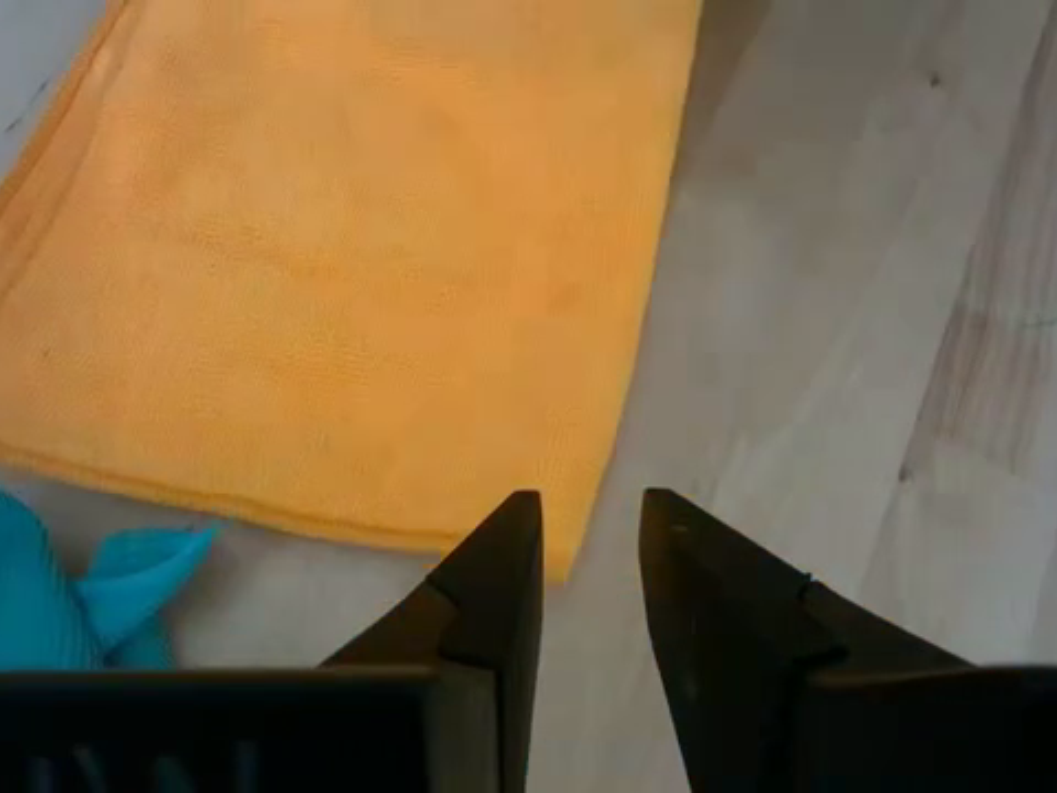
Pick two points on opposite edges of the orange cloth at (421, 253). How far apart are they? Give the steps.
Physical size ≈ 20.7 cm
Endpoints: (8, 179), (645, 293)
Size in pixels = √((645 − 8)² + (293 − 179)²) = 647 px
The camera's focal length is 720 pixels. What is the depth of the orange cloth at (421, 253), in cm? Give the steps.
Depth = focal length × physical size ÷ size in pixels = 720 × 20.7 ÷ 647 = 23.0 cm
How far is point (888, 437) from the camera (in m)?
0.213
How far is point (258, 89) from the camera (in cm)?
24.3
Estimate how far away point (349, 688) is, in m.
0.035
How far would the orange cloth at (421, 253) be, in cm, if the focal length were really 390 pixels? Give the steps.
Depth = focal length × physical size ÷ size in pixels = 390 × 20.7 ÷ 647 = 12.5 cm
